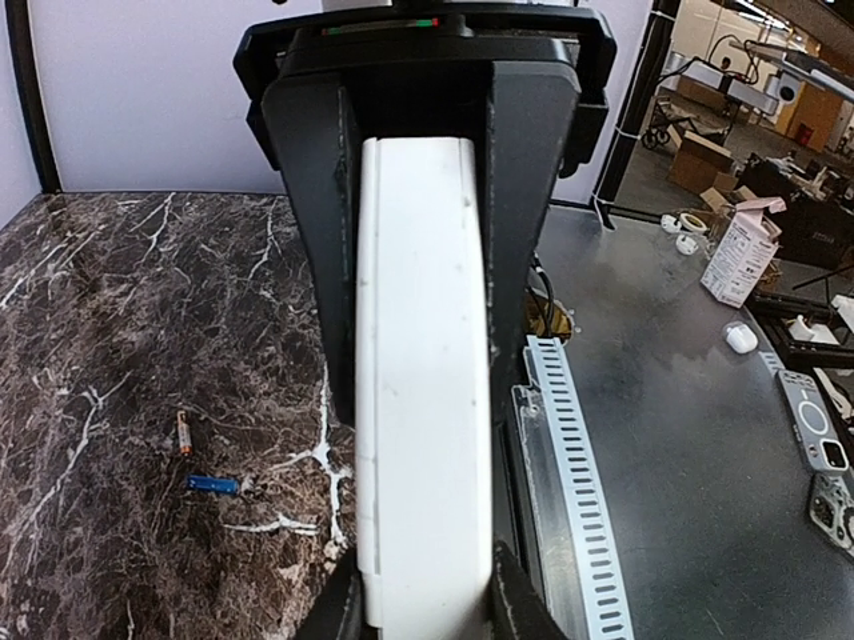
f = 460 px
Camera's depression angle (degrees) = 42
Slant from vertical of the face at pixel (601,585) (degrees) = 90
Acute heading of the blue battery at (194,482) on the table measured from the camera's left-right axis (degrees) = 4
